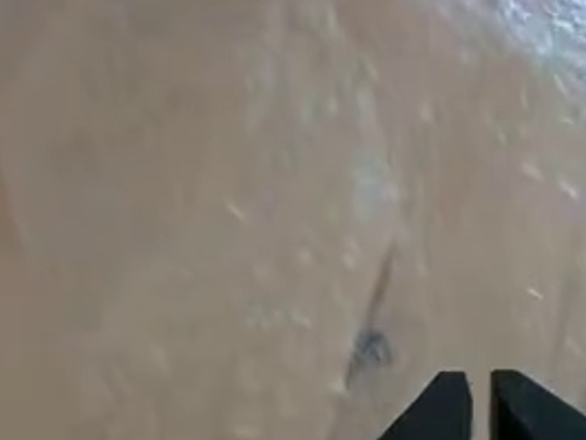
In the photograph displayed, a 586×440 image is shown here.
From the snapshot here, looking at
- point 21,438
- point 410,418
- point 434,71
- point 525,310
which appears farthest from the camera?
point 434,71

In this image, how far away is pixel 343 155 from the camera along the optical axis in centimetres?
16.6

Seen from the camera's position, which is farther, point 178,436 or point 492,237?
point 492,237

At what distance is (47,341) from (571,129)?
0.441ft

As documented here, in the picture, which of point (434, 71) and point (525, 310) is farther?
point (434, 71)

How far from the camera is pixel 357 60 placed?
0.18 meters

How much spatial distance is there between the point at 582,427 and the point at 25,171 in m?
0.12

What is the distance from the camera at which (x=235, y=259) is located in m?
0.15

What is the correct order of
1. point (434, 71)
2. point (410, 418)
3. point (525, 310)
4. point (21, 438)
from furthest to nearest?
point (434, 71), point (525, 310), point (21, 438), point (410, 418)

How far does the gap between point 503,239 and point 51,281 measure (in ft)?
0.32

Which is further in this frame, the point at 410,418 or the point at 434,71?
the point at 434,71

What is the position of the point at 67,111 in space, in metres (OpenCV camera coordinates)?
(-0.047, -0.022, 0.161)

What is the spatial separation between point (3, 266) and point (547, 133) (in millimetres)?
129

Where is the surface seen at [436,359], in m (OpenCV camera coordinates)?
(0.030, 0.029, 0.146)

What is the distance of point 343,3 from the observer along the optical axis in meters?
0.19

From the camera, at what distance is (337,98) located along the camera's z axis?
17.4 cm

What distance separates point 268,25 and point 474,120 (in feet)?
0.18

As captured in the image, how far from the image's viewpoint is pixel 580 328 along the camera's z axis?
15.5cm

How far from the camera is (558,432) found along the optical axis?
2.91 inches

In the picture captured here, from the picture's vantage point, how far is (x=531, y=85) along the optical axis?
18.7 centimetres

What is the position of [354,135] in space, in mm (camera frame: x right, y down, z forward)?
(15, -19, 170)

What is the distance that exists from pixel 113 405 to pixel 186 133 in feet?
0.20

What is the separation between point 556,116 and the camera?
0.602 ft
